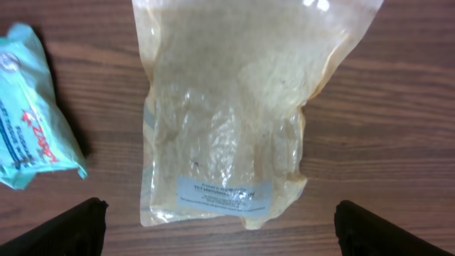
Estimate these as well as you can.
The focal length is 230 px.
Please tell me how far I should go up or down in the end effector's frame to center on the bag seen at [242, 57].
46 mm up.

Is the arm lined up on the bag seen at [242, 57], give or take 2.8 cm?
No.

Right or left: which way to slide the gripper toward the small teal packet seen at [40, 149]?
Left.

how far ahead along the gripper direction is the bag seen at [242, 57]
110 mm.

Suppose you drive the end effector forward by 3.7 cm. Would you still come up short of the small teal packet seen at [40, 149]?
Yes.

